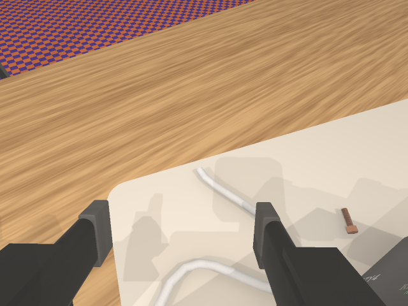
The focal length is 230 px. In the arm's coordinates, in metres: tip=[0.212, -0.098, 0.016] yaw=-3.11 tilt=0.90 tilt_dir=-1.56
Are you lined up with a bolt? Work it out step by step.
Bolt: at (348, 222)
Where the gripper would land, going straight down: (187, 259)
Offset right in the image ≈ 0.135 m
Offset up in the image ≈ 0.031 m
Image right, in the arm's axes = (cos(yaw), sin(yaw)) = (cos(-3.11), sin(-3.11)) = (-1.000, -0.032)
Image up, in the arm's axes = (-sin(yaw), cos(yaw)) = (0.032, -1.000)
Move = offset right × image right + offset up × image up = 0.135 × (-1.000, -0.032) + 0.031 × (0.032, -1.000) = (-0.134, -0.035) m
Goal = tip + move = (0.212, -0.098) + (-0.134, -0.035) = (0.078, -0.133) m
Distance to move = √((-0.134)² + (-0.035)²) = 0.138 m
Lined up (within 0.02 m)? 0.138 ≥ 0.02, so no
